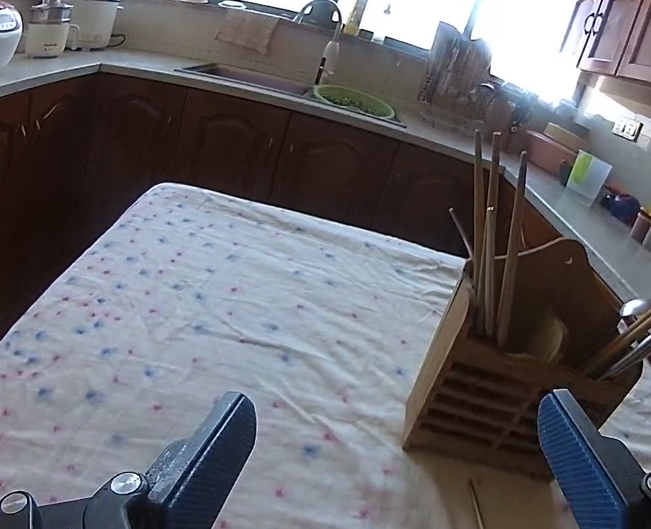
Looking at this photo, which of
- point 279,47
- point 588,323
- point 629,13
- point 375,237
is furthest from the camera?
point 279,47

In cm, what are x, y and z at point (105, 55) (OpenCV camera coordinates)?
(-86.0, -77.9, 137.0)

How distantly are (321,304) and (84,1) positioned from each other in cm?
167.9

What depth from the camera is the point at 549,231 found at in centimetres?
97.4

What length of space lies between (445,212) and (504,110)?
575mm

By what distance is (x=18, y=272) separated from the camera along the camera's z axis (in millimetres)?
1118

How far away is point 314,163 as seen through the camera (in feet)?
4.51

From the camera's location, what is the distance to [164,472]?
0.08 meters

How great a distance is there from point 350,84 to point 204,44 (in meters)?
0.67

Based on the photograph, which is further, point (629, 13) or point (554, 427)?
point (629, 13)

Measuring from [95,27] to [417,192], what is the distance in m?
1.45

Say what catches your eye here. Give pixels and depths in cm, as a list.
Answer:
- slatted wooden utensil holder [506,403]: 27.8 cm
- flowered white tablecloth [166,325]: 37.2 cm

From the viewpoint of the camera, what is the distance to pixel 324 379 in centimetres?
36.6

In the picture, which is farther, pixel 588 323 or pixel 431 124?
pixel 431 124

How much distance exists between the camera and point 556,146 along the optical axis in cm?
152.7

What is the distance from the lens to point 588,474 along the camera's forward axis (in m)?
0.07

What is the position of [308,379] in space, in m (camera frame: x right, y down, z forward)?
(-0.016, 0.096, 0.360)

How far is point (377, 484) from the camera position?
28.0 cm
